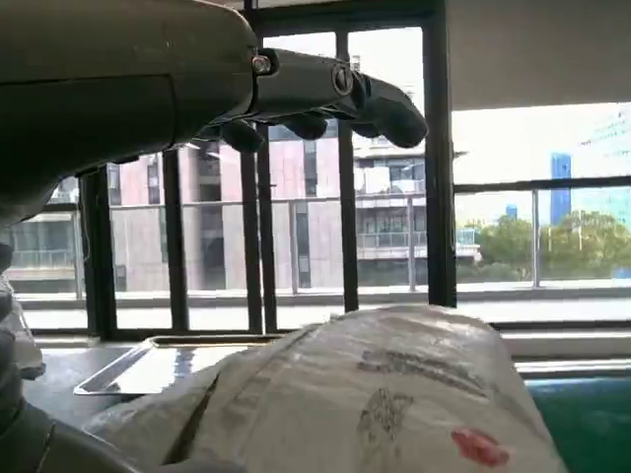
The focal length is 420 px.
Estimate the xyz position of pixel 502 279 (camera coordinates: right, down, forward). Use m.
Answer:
(1.254, 0.289, 2.847)

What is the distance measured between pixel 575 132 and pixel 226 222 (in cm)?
238.7

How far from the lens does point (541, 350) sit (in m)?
2.541

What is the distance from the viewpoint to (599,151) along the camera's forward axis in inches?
106.65

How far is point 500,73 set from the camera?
263.7cm

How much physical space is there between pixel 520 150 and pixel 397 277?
1.148m

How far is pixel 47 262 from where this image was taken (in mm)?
3202

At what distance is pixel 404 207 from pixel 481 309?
86.7cm

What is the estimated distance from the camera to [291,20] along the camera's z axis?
2737mm

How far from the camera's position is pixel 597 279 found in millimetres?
2789

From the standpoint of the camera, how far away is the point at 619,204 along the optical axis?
273.1 centimetres

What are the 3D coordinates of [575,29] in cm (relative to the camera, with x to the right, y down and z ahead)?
(157.6, -126.1, 256.4)

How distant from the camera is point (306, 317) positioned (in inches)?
117.02

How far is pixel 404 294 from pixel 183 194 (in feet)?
5.601

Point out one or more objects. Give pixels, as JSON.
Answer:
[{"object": "parcel", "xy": [379, 395]}]
